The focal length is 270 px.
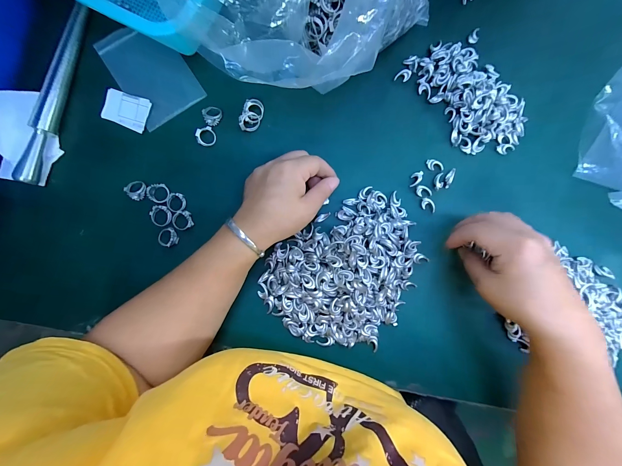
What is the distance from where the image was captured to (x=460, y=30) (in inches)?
12.79

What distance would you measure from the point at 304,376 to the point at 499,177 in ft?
1.009

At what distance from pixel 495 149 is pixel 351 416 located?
32.8cm

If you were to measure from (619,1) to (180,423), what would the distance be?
2.111ft

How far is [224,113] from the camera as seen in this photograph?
12.38 inches

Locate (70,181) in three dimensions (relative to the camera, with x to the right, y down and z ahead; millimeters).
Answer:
(-292, -63, 325)

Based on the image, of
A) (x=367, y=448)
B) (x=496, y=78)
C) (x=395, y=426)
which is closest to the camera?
(x=367, y=448)

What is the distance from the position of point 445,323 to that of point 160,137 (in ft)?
1.316

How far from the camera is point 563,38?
0.335 metres

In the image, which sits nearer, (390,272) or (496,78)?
(390,272)

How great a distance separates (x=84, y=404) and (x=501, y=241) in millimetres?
337

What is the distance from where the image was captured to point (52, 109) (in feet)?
0.980

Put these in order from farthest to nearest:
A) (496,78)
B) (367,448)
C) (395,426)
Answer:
1. (496,78)
2. (395,426)
3. (367,448)

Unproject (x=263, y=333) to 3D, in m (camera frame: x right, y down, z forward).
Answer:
(-0.058, 0.123, 0.327)

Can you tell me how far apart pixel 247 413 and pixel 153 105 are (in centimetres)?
32.9

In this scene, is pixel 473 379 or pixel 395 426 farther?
pixel 473 379

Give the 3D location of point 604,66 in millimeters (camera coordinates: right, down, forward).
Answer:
(364, -206, 332)

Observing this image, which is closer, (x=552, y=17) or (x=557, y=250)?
(x=557, y=250)

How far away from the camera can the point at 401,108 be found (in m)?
0.322

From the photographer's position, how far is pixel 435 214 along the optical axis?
1.030ft

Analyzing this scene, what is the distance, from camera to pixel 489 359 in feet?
1.031

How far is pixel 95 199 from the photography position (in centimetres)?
34.0

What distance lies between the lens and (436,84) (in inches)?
12.44
